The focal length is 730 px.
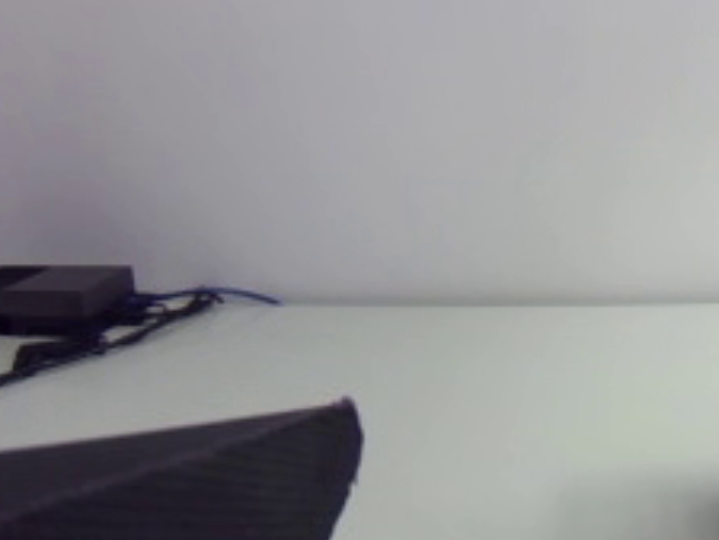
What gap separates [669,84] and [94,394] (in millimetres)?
652

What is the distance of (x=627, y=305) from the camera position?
75.9cm

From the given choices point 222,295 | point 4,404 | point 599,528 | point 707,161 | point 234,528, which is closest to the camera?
point 234,528

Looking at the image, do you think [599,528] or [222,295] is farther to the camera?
[222,295]

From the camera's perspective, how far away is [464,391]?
1.918 feet

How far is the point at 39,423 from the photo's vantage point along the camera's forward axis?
1.914ft

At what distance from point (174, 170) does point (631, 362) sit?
0.579 m

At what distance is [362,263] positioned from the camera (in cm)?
83.7

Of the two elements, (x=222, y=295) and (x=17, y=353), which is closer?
(x=17, y=353)

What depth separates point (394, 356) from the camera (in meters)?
0.675

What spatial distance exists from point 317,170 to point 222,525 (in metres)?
0.763

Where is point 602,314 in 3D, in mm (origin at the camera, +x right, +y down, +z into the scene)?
(254, 48, 731)

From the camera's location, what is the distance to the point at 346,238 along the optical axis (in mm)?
834

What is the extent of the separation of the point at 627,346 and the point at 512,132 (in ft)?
0.864

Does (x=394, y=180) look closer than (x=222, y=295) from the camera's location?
Yes

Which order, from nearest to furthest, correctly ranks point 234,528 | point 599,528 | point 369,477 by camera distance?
point 234,528 < point 599,528 < point 369,477

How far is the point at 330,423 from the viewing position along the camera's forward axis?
9.7 cm

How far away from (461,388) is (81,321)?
0.444m

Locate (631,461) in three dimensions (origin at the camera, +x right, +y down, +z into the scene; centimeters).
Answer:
(17.3, 12.9, 44.1)

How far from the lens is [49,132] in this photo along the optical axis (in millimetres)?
914

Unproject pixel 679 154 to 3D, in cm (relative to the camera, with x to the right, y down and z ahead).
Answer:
(33.5, -12.4, 70.7)

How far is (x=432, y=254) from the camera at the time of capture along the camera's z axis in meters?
0.810

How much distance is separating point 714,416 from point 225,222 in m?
0.599
